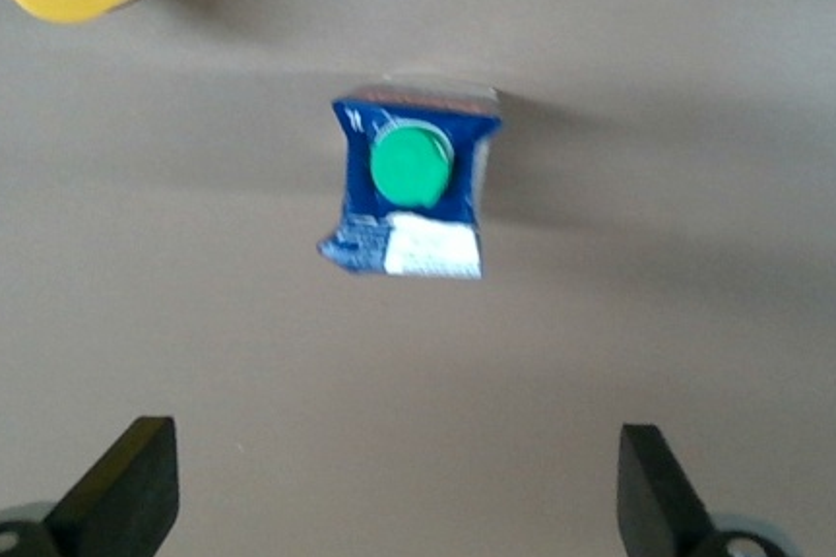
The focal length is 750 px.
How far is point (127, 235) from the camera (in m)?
0.523
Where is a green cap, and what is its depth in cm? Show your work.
Position in the image: (412, 154)
Opposite edges: (412, 125), (412, 206)
Apparent size = 206 − 125 = 81 px
True size ≈ 3.2 cm
Depth = focal length × true size ÷ apparent size = 750 × 3.2 ÷ 81 = 29.6 cm
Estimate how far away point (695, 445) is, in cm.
53.6
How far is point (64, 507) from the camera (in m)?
0.117
